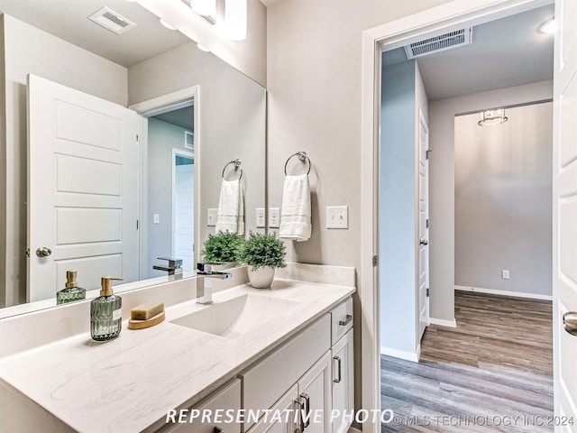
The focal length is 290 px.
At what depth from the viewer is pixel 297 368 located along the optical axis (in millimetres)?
942

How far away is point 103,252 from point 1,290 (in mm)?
261

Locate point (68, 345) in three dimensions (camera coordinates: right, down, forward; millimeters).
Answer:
(-605, 355, 794)

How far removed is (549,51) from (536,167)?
2.17 metres

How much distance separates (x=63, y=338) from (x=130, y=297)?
21 centimetres

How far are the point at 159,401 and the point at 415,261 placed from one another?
7.25 ft

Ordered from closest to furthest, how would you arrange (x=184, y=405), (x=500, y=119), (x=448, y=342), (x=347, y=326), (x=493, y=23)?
(x=184, y=405), (x=347, y=326), (x=493, y=23), (x=448, y=342), (x=500, y=119)

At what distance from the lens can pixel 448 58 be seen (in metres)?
2.32

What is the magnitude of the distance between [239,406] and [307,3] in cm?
189

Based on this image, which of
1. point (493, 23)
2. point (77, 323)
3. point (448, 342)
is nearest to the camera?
point (77, 323)

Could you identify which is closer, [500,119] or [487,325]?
[487,325]

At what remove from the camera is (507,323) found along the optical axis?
3072 millimetres

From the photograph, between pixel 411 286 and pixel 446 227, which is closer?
pixel 411 286

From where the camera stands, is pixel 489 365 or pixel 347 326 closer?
pixel 347 326

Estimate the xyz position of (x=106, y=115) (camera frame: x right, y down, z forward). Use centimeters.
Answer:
(-63, -35, 100)

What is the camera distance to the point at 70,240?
2.96ft

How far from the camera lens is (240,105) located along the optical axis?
5.28 feet

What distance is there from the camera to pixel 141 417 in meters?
0.51

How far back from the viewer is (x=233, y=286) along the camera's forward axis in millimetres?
1482

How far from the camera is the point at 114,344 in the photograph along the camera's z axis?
795mm

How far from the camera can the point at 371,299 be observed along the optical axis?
1.42 m

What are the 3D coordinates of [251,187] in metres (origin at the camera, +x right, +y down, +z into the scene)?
(-0.22, -0.17, 1.67)

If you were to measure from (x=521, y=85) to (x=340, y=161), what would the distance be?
100 inches
